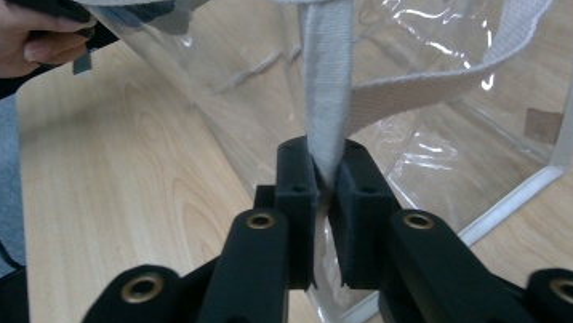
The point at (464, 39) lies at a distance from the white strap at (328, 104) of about 32 centimeters.
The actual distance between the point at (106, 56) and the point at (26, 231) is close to 23 centimeters.
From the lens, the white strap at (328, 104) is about 9 centimeters away.
